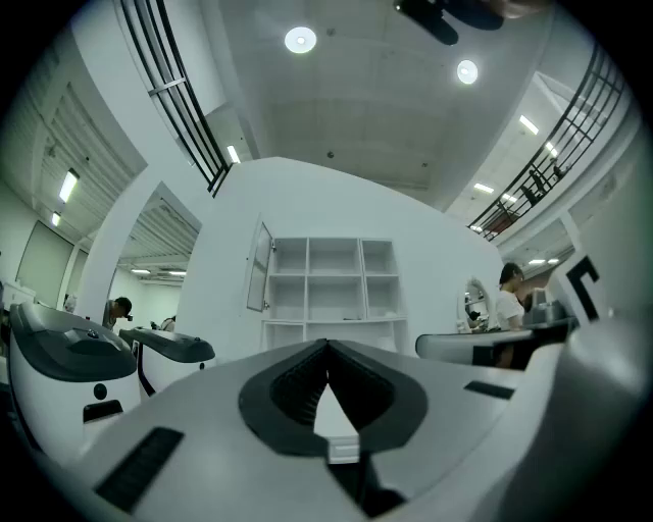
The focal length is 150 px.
[request] How far away from the viewer does the door at (259, 268) sit?
[A] 13.9 feet [B] 1.4 feet [C] 3.0 feet [D] 6.5 feet
[reply] C
[request] How much distance separates the camera from the point at (282, 284)?
[A] 4.2 feet [B] 2.4 feet [C] 0.7 feet [D] 1.3 feet
[reply] A
[request] How far is the point at (195, 313) from where the picture was taken?
[A] 6.7 feet [B] 3.9 feet
[reply] B
